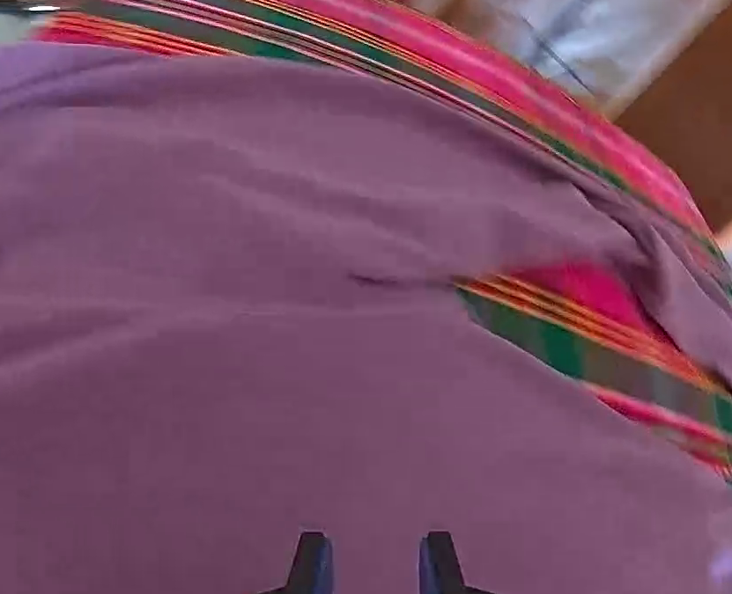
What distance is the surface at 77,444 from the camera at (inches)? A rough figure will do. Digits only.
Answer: 6
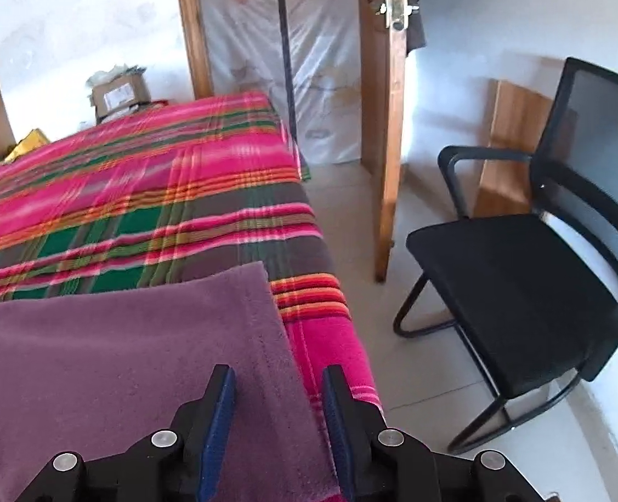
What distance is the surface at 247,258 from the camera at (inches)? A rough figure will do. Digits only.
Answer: 8
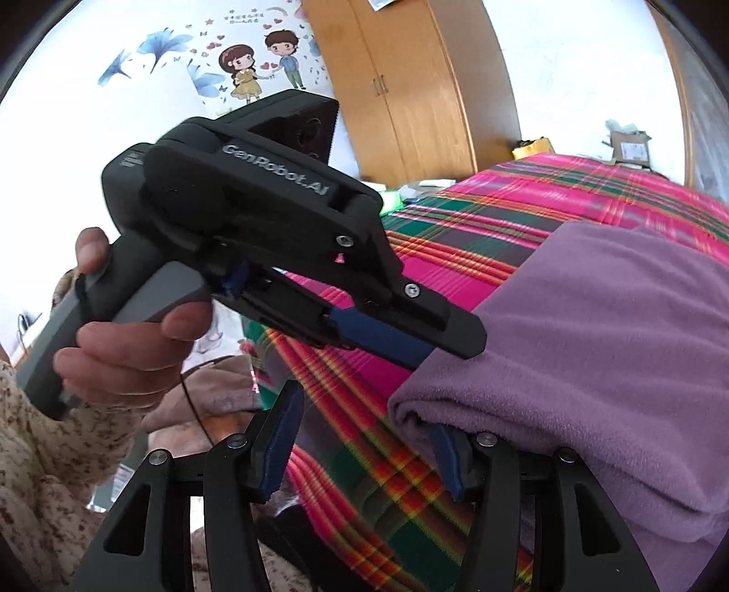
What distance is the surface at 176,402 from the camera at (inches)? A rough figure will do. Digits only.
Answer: 20
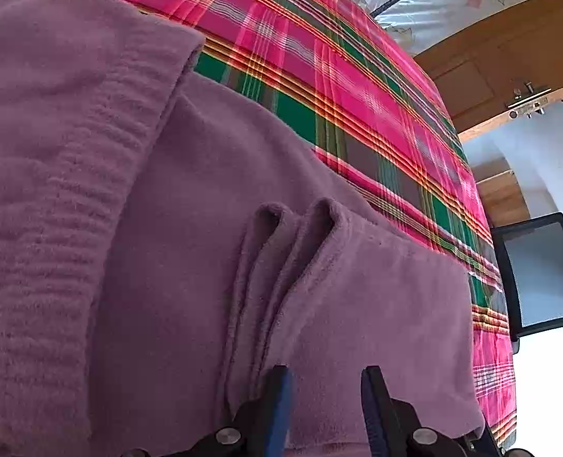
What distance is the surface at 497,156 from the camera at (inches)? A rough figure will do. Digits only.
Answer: 48
